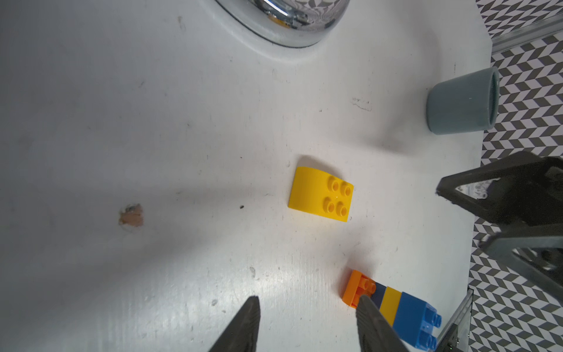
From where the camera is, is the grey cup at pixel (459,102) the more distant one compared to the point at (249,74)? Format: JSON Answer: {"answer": true}
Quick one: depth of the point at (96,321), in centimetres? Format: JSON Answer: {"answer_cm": 9.3}
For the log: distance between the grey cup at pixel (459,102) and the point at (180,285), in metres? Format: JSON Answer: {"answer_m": 0.380}
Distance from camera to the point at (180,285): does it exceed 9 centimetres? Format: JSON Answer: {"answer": true}
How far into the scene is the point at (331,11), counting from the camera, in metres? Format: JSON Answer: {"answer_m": 0.149}
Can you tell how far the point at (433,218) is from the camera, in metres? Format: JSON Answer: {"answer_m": 0.372}
